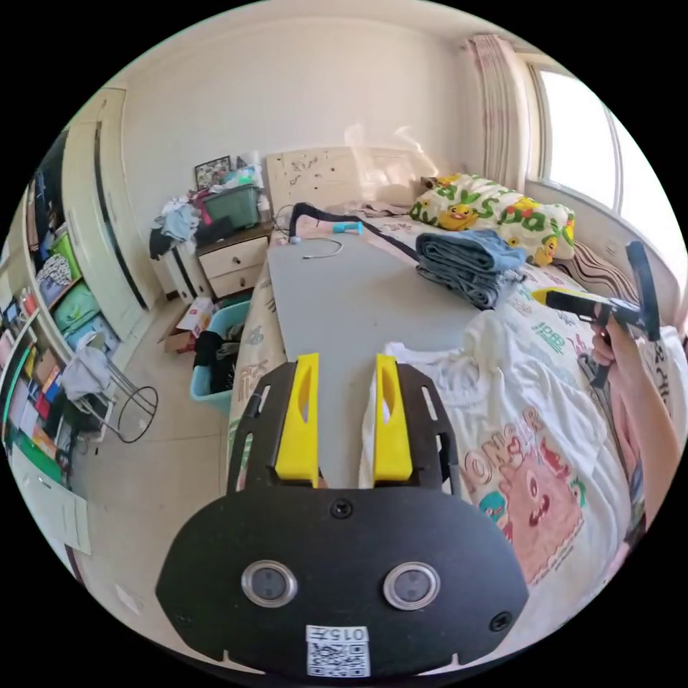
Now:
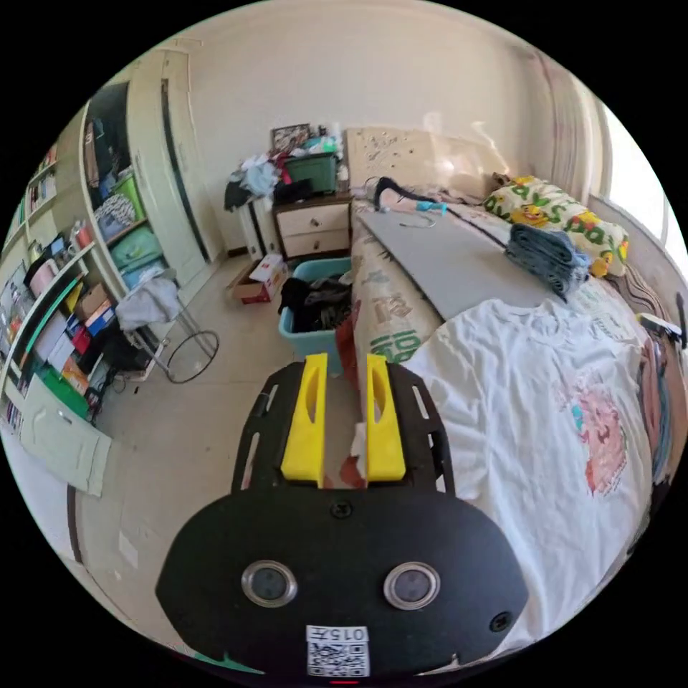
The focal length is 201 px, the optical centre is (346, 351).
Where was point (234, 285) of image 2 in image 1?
[166, 337]
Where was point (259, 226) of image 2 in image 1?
[185, 270]
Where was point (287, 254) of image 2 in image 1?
[216, 295]
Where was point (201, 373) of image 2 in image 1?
[145, 431]
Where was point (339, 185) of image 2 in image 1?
[261, 217]
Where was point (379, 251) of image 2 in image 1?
[268, 298]
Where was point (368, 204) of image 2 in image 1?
[283, 235]
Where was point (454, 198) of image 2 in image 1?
[379, 212]
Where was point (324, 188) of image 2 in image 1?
[245, 222]
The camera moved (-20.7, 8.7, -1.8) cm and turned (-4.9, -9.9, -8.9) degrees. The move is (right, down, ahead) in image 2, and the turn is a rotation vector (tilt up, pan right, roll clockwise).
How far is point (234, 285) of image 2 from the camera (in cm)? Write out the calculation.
Same point in image 1: (166, 337)
Lens distortion: too large to triangulate
Depth by eye ≈ 114.8 cm
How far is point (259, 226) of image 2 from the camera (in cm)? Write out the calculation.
Same point in image 1: (185, 270)
Lens distortion: too large to triangulate
Depth by eye ≈ 125.9 cm
